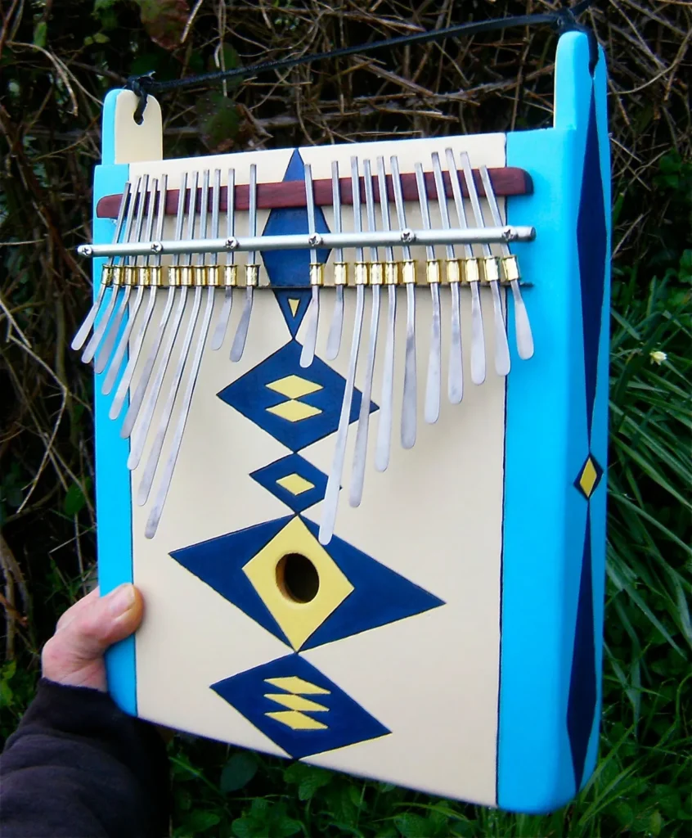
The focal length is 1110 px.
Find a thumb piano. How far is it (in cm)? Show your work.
Pixel: (360, 443)
Edge pixels: (331, 149), (402, 782)
Size in the image = sqrt((402 - 331)^2 + (782 - 149)^2) = 637 px
Physical size ≈ 33.2 cm
Depth = focal length * physical size / size in the image = 1110 * 33.2 / 637 = 57.9 cm
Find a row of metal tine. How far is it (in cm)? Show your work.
Pixel: (226, 276)
Edge pixels: (72, 343), (518, 282)
Size in the image = sqrt((518 - 72)^2 + (343 - 282)^2) = 450 px
Physical size ≈ 23.9 cm
Depth = focal length * physical size / size in the image = 1110 * 23.9 / 450 = 59.0 cm
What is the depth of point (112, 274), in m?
0.618
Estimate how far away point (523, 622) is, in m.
0.554
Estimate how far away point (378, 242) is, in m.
0.544
